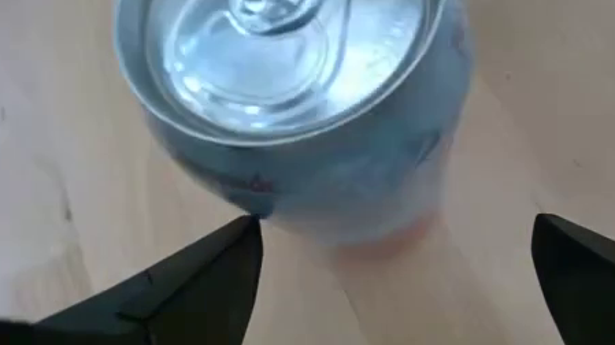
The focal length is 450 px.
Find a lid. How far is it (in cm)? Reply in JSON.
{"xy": [288, 7], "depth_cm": 9.3}
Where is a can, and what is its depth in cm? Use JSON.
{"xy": [295, 52], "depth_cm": 9.1}
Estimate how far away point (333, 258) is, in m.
0.176
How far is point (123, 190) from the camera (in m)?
0.195
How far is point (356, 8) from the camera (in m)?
0.092
